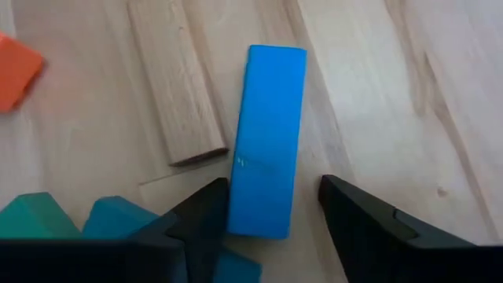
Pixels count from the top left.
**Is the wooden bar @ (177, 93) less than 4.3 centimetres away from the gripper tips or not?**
no

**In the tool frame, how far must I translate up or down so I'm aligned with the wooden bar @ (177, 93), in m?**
up: 0.037 metres

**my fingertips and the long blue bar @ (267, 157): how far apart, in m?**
approximately 0.027 metres

